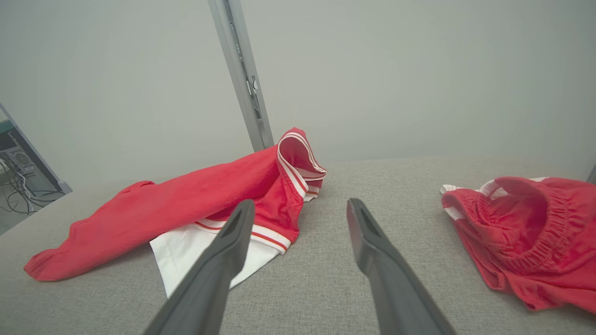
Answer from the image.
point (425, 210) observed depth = 28.1 cm
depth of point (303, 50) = 58.8 cm
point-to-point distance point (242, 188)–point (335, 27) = 47.3 cm
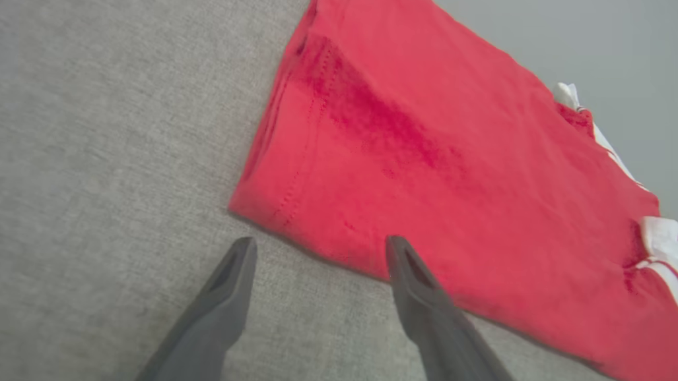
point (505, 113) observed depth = 22.8 cm
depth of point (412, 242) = 13.1 cm
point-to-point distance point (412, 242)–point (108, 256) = 10.3 cm
